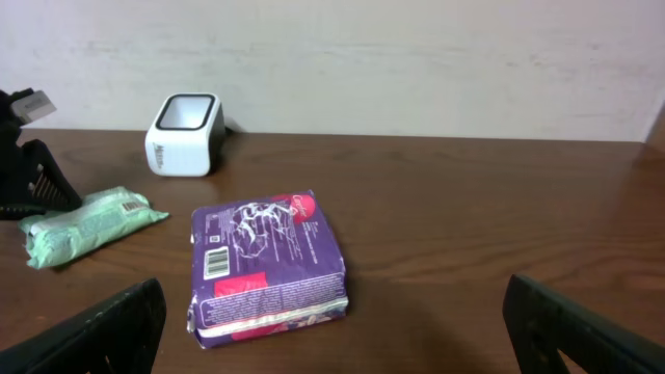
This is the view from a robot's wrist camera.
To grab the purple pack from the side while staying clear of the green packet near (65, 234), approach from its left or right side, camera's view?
right

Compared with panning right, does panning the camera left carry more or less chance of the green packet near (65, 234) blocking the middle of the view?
more

